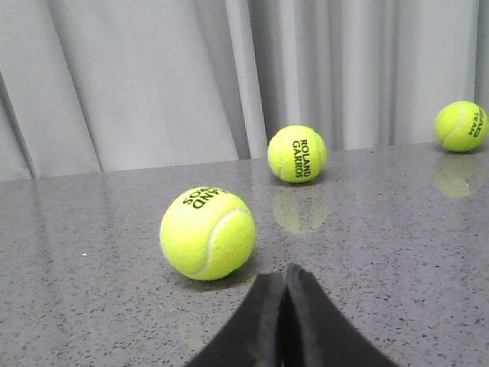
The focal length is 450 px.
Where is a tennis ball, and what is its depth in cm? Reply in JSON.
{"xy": [208, 229], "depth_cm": 30.1}
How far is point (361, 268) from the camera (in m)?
0.332
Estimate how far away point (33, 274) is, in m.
0.369
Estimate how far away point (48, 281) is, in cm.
35.5
